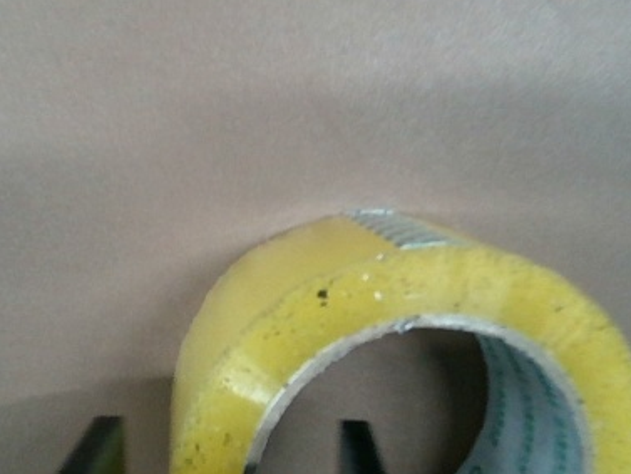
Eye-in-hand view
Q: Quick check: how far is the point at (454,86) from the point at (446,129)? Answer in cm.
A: ~1.2 cm.
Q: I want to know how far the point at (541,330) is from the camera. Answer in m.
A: ~0.132 m.
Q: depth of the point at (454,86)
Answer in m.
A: ~0.174 m.
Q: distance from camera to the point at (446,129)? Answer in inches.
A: ~6.9 in.
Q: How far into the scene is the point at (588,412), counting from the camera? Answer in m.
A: ~0.139 m.
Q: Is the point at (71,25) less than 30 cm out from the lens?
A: Yes.
